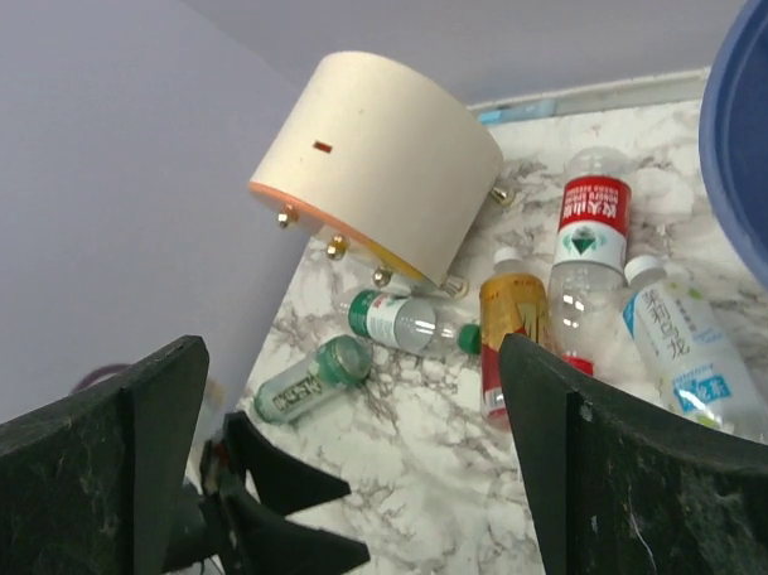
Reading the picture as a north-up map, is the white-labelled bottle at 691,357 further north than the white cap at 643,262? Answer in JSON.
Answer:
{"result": "no"}
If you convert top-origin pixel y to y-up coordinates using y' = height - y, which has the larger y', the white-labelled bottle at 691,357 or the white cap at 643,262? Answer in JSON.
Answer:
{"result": "the white cap"}
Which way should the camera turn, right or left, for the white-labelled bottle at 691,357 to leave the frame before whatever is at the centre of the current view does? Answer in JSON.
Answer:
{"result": "left"}
